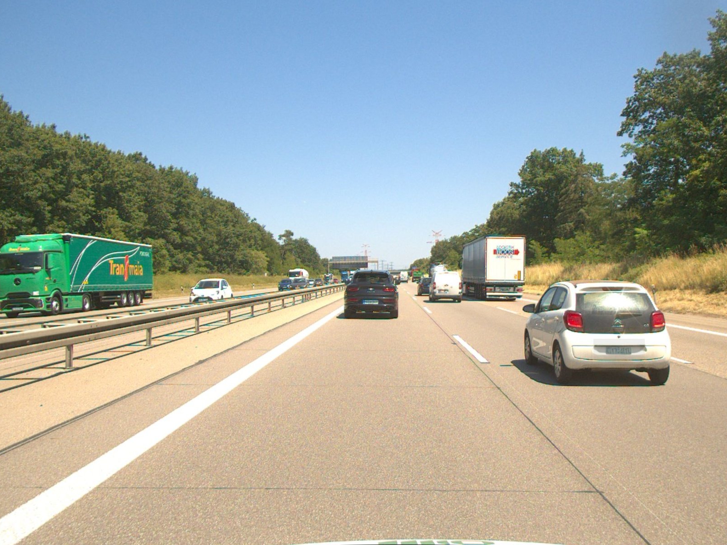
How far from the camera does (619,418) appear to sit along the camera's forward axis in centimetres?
792

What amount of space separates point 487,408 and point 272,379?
3.68 m

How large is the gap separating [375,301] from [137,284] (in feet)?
98.1

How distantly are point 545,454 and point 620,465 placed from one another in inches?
25.1

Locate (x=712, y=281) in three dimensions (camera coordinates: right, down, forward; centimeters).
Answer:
(1642, 42, 3376)

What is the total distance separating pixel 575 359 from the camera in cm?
977

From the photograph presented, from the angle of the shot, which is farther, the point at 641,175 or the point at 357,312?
the point at 641,175

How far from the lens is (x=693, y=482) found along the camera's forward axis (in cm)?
547

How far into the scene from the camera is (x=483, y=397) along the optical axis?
369 inches

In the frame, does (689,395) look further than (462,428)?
Yes

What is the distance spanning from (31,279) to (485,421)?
1406 inches

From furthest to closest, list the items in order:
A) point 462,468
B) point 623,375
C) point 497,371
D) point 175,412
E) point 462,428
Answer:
point 497,371 > point 623,375 > point 175,412 > point 462,428 > point 462,468

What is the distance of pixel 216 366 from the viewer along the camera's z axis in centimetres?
1248

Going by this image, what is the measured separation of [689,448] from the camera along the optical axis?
257 inches

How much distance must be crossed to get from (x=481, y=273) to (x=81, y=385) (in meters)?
40.3

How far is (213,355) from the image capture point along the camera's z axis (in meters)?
14.1

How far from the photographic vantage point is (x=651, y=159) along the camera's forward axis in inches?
2302

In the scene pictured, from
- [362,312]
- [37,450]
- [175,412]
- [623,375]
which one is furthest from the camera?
[362,312]

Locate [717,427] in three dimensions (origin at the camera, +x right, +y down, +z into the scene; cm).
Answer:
(365, 152, 741)

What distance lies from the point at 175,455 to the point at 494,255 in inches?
1597

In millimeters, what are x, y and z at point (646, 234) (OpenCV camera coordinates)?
(22847, -2944, 58282)

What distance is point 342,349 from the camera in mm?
15510

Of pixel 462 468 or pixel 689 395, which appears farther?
pixel 689 395
